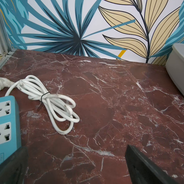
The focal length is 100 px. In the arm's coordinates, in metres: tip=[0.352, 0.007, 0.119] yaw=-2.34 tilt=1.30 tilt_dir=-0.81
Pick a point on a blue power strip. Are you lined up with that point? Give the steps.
Blue power strip: pixel (1, 127)
Spot straight below the gripper: (67, 176)
Error right in the image ≈ -0.119 m
Error up in the image ≈ 0.056 m
Image right, in the arm's axes = (cos(yaw), sin(yaw)) = (cos(-2.34), sin(-2.34)) = (-0.696, -0.718)
Image up, in the arm's axes = (-sin(yaw), cos(yaw)) = (0.718, -0.696)
Move = error right * image right + error up * image up = -0.119 * (-0.696, -0.718) + 0.056 * (0.718, -0.696) = (0.123, 0.046) m
Goal = tip + move = (0.352, 0.007) + (0.123, 0.046) = (0.475, 0.053) m
Length of the move = sqrt(0.123^2 + 0.046^2) = 0.131 m
Lined up (within 0.02 m)? 0.131 >= 0.02, so no
